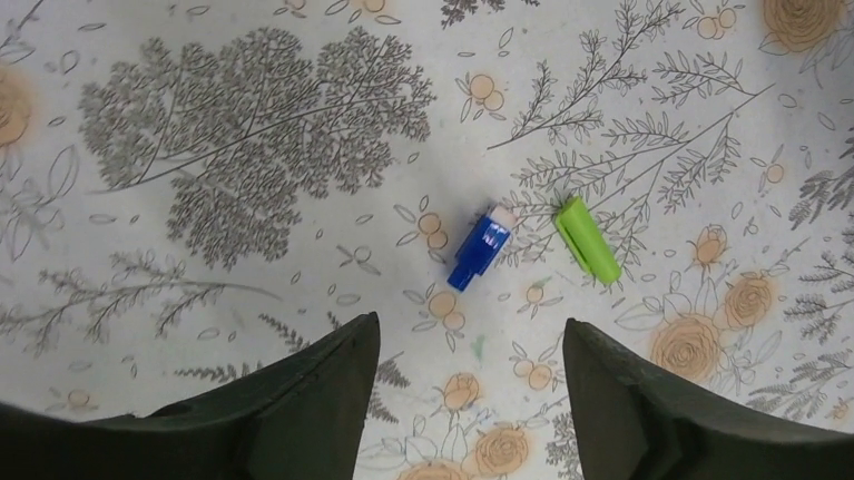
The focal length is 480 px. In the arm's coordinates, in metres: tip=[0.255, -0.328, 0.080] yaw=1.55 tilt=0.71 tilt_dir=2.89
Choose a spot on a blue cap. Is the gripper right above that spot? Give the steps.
Blue cap: pixel (490, 234)
Spot straight below the gripper: (440, 287)
Error right in the image: about 0.019 m
Error up in the image: about 0.025 m
Image right, in the arm's axes = (cos(yaw), sin(yaw)) = (cos(1.55), sin(1.55)) = (0.021, 1.000)
Image up, in the arm's axes = (-sin(yaw), cos(yaw)) = (-1.000, 0.021)
Move = error right * image right + error up * image up = 0.019 * (0.021, 1.000) + 0.025 * (-1.000, 0.021) = (-0.025, 0.020) m
New position = tip + move = (0.255, -0.328) + (-0.025, 0.020) = (0.230, -0.308) m
Distance to move = sqrt((-0.025)^2 + 0.020^2) = 0.032 m
Lined up (within 0.02 m)? 0.032 >= 0.02, so no
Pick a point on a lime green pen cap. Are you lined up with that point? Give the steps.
Lime green pen cap: pixel (581, 234)
Spot straight below the gripper: (440, 287)
Error right in the image: about 0.061 m
Error up in the image: about 0.024 m
Image right, in the arm's axes = (cos(yaw), sin(yaw)) = (cos(1.55), sin(1.55)) = (0.021, 1.000)
Image up, in the arm's axes = (-sin(yaw), cos(yaw)) = (-1.000, 0.021)
Move = error right * image right + error up * image up = 0.061 * (0.021, 1.000) + 0.024 * (-1.000, 0.021) = (-0.023, 0.062) m
New position = tip + move = (0.255, -0.328) + (-0.023, 0.062) = (0.232, -0.266) m
Distance to move = sqrt((-0.023)^2 + 0.062^2) = 0.066 m
Lined up (within 0.02 m)? 0.066 >= 0.02, so no
